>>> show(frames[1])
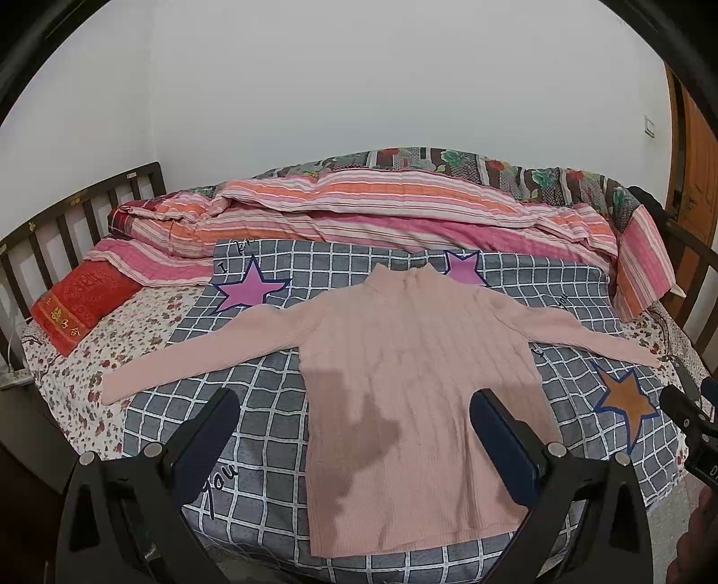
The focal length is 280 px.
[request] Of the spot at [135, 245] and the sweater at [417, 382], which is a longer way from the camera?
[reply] the spot at [135, 245]
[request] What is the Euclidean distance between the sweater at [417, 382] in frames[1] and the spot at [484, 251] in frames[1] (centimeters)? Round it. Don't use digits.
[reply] thirty-seven centimetres
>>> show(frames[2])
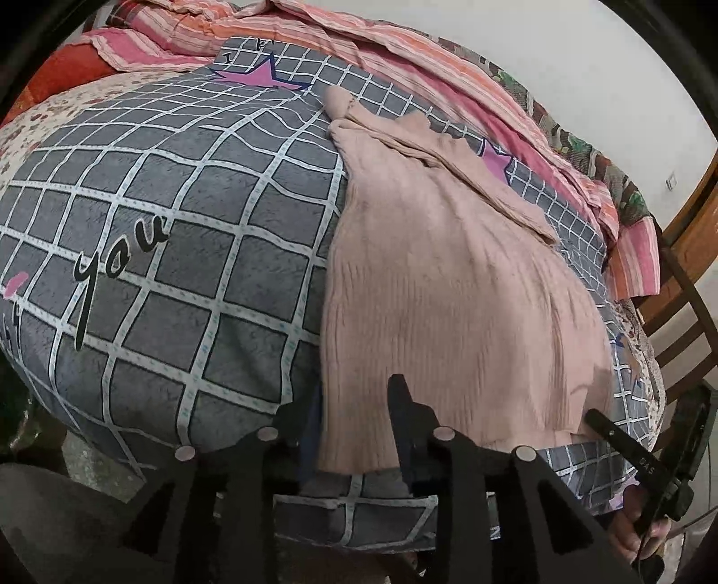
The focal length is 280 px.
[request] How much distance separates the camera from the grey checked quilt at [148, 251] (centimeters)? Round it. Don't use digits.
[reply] ten centimetres
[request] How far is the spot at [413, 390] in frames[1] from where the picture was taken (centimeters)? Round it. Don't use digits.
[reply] thirty-four centimetres
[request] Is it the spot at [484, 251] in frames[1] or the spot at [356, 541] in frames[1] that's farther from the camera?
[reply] the spot at [484, 251] in frames[1]
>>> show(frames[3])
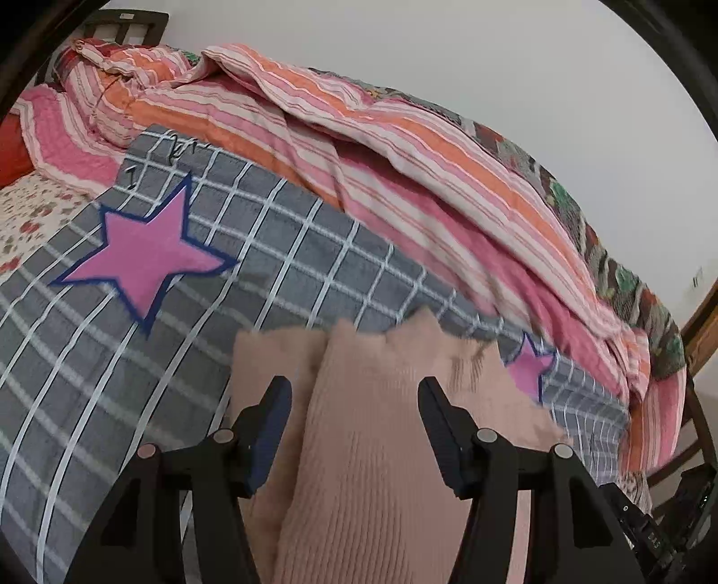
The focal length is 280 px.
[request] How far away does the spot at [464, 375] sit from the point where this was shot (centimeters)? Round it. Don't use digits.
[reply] twenty-seven centimetres
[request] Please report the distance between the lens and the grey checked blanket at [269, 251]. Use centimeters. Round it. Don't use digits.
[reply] twenty-four centimetres
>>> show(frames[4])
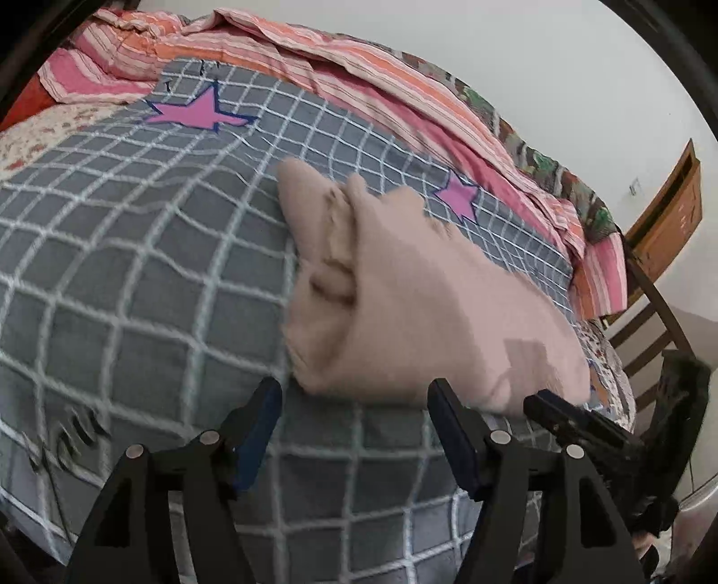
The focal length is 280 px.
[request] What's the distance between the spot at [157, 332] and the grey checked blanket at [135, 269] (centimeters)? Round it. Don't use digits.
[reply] four centimetres
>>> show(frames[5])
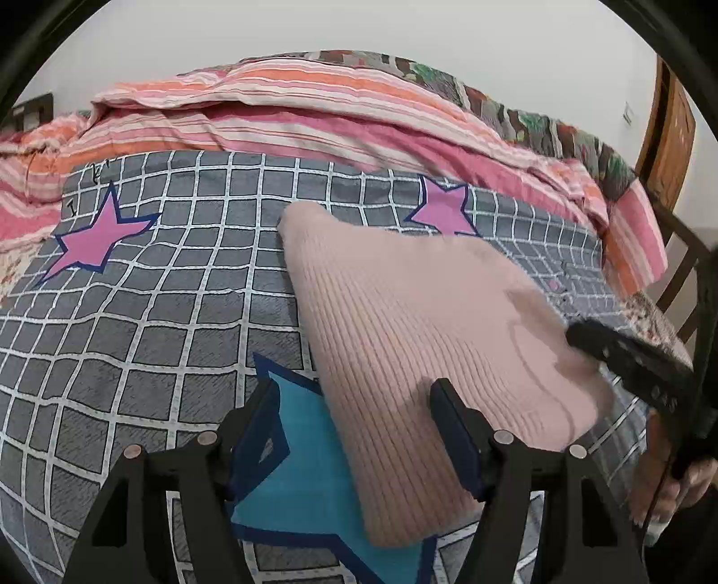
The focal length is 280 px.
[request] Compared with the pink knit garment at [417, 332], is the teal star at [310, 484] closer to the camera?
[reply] yes
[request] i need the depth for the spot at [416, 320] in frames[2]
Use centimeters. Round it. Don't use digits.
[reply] fourteen centimetres
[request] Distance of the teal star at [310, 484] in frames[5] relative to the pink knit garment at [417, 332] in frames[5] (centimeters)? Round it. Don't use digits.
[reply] ten centimetres
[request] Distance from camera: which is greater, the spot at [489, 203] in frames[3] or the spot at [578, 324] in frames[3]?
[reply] the spot at [578, 324] in frames[3]
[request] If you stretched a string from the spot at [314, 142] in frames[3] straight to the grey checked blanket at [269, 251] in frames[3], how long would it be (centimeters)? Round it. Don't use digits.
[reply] thirteen centimetres
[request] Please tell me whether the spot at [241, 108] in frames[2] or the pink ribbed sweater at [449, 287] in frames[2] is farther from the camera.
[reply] the spot at [241, 108] in frames[2]
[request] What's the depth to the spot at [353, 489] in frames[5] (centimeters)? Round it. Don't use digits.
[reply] twelve centimetres
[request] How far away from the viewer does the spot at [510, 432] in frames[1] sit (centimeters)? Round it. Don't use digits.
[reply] seven centimetres
